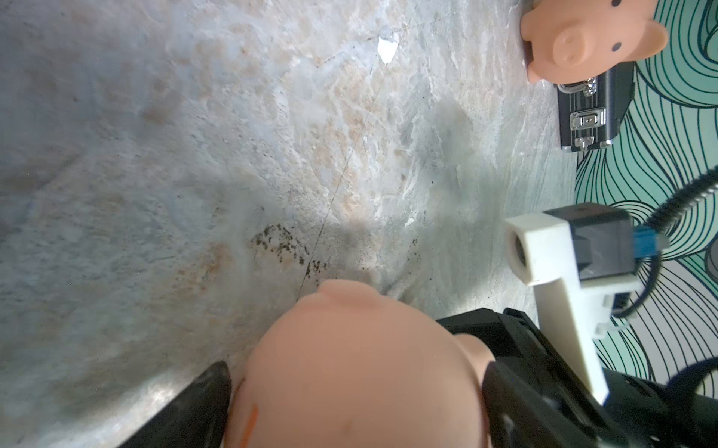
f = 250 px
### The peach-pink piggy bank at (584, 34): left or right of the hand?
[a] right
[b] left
a

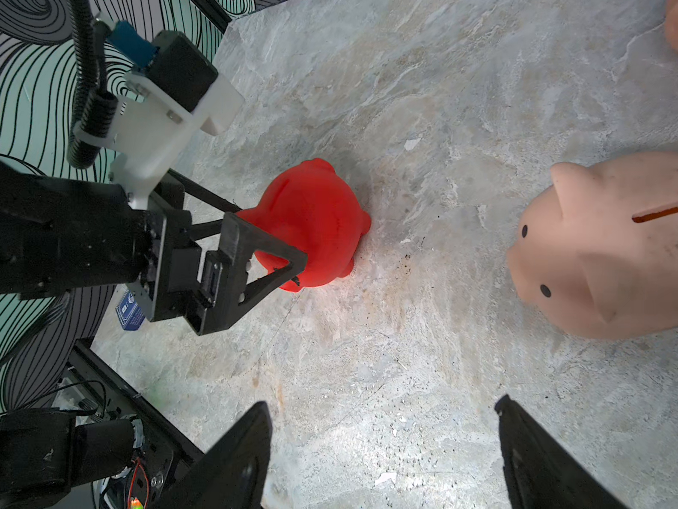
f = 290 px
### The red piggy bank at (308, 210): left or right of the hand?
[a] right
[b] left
b

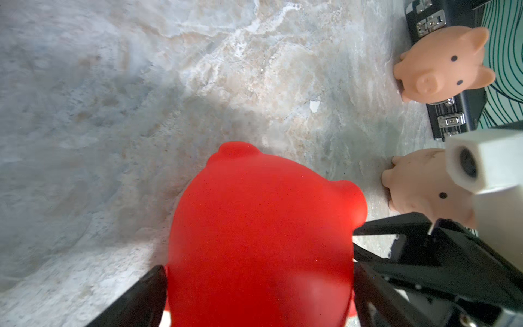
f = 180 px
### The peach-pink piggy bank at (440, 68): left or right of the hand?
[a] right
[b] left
a

